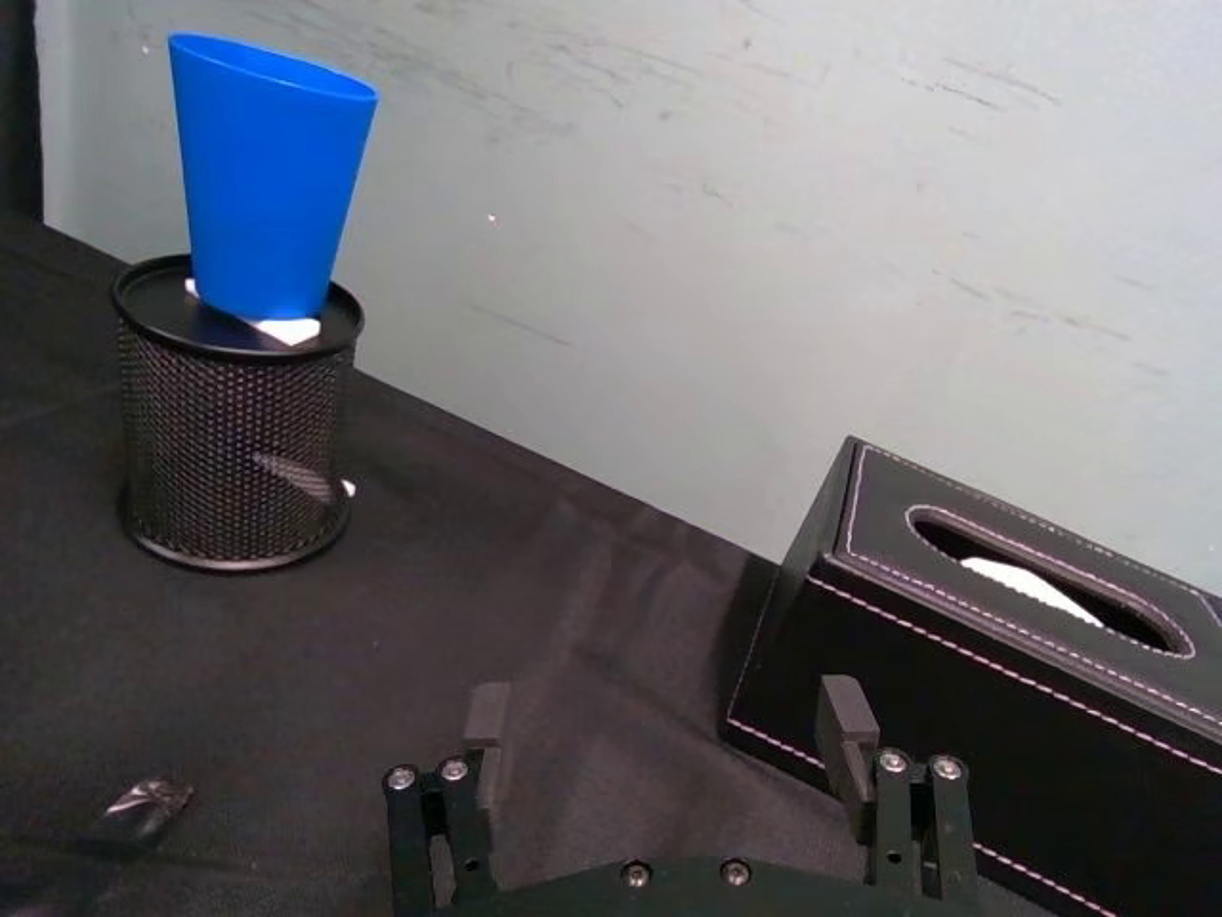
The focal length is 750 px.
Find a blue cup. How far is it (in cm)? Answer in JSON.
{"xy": [273, 125], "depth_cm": 22.5}
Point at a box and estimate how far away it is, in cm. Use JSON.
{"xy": [1083, 725], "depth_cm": 24.2}
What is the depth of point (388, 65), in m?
0.689
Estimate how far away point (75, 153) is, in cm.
83.6
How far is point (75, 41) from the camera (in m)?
0.781
